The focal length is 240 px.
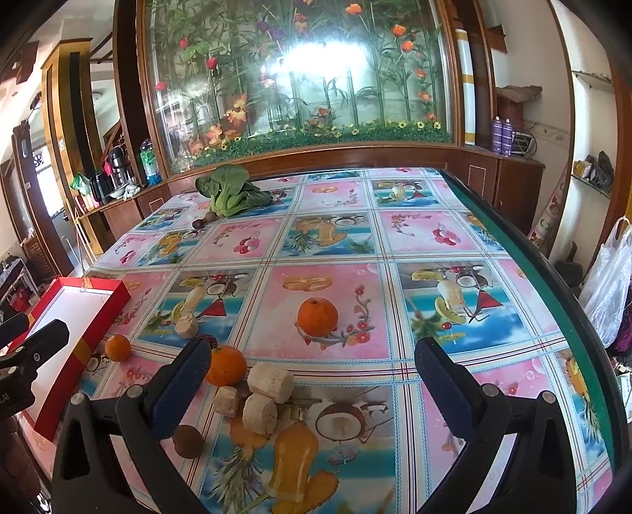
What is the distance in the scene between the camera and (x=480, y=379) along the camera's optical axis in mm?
136

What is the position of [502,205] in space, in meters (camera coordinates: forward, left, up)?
(1.017, -1.048, 0.345)

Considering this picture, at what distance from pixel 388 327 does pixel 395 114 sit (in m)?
1.28

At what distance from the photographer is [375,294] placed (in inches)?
9.03

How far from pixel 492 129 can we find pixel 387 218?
123.6cm

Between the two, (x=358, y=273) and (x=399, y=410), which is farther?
(x=358, y=273)

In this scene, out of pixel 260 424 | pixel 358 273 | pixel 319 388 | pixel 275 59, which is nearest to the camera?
pixel 260 424

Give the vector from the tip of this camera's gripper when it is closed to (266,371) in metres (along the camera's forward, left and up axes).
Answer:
(0.022, 0.033, -0.033)

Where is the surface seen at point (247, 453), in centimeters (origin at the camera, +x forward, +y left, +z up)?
(12.0, 4.3, -12.1)

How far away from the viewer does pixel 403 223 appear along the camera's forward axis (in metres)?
0.34

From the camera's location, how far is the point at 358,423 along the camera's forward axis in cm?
13.3

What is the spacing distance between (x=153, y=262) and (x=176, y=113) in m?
1.27

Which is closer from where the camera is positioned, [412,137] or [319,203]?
[319,203]

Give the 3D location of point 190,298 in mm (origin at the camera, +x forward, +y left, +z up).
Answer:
(259, 144, -36)

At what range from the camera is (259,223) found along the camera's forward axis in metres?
0.40

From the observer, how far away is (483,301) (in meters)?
0.20

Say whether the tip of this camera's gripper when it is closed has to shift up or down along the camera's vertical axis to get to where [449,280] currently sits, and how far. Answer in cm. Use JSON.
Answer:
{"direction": "up", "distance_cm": 2.3}

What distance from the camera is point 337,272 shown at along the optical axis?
0.868ft

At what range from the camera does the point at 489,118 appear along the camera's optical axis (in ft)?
2.96

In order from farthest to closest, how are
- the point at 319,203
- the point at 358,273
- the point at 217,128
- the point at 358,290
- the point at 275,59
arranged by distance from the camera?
the point at 217,128, the point at 275,59, the point at 319,203, the point at 358,273, the point at 358,290

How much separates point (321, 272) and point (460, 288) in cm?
15.1

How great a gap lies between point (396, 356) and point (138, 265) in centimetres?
41.7

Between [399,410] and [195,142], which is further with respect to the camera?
[195,142]

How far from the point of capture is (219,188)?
422 mm

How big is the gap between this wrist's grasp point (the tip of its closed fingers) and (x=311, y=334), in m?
0.07

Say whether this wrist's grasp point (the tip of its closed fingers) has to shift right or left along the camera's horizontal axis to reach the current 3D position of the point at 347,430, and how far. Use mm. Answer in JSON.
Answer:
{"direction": "right", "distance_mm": 21}

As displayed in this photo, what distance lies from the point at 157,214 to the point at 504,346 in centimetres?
73.3
